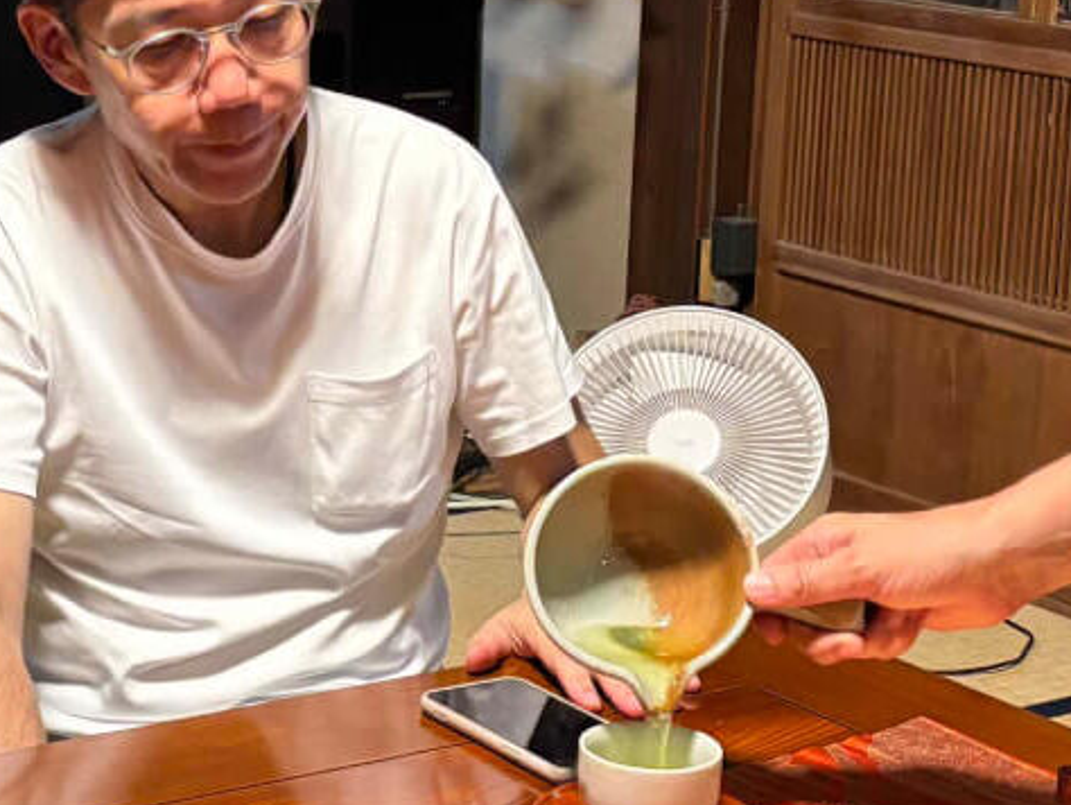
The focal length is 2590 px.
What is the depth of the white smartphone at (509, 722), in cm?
153.0
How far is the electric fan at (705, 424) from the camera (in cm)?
190.7
